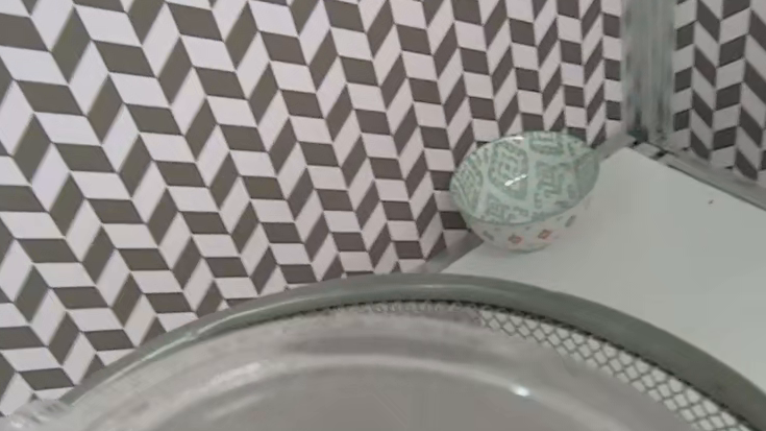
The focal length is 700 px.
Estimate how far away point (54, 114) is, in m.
0.38
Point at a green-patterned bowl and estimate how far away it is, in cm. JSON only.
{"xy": [526, 192], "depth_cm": 52.8}
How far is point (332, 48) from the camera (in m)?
0.44
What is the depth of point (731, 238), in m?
0.51
